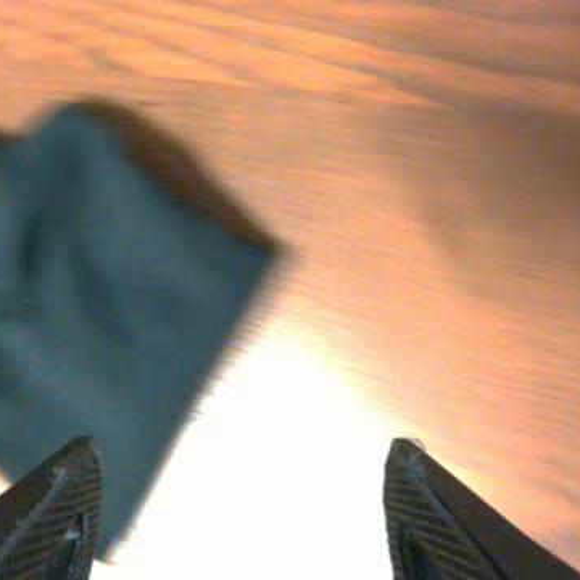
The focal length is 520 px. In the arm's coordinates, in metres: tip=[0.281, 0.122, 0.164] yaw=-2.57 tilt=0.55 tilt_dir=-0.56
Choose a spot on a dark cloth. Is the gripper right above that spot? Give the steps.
Dark cloth: at (42, 289)
Where the gripper would land: (331, 379)
Error right in the image ≈ -0.164 m
Error up in the image ≈ 0.046 m
Image right, in the arm's axes = (cos(yaw), sin(yaw)) = (cos(-2.57), sin(-2.57)) = (-0.841, -0.541)
Image up, in the arm's axes = (-sin(yaw), cos(yaw)) = (0.541, -0.841)
Move = error right × image right + error up × image up = -0.164 × (-0.841, -0.541) + 0.046 × (0.541, -0.841) = (0.163, 0.050) m
Target = tip + move = (0.281, 0.122) + (0.163, 0.050) = (0.444, 0.172) m
Distance to move = √(0.163² + 0.050²) = 0.170 m
Lined up (within 0.02 m)? 0.170 ≥ 0.02, so no
